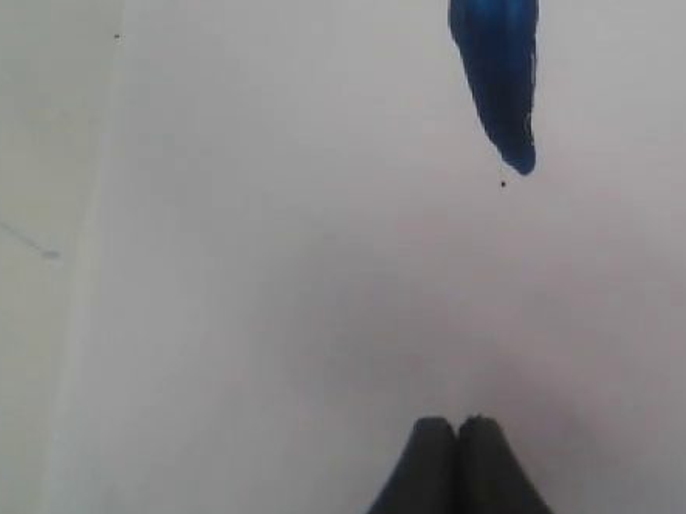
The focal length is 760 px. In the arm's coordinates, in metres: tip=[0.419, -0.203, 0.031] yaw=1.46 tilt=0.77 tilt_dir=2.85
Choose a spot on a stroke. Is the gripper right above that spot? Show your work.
Stroke: pixel (497, 37)
Where the gripper would land: (443, 484)
Offset right in the image ≈ 0.012 m
Offset up in the image ≈ 0.094 m
Image right, in the arm's axes = (cos(yaw), sin(yaw)) = (cos(1.46), sin(1.46)) = (0.111, 0.994)
Image up, in the arm's axes = (-sin(yaw), cos(yaw)) = (-0.994, 0.111)
Move = offset right * image right + offset up * image up = 0.012 * (0.111, 0.994) + 0.094 * (-0.994, 0.111) = (-0.092, 0.022) m
Target = tip + move = (0.419, -0.203) + (-0.092, 0.022) = (0.327, -0.181) m
Length of the move = sqrt((-0.092)^2 + 0.022^2) = 0.095 m
Lined up (within 0.02 m)? 0.095 >= 0.02, so no
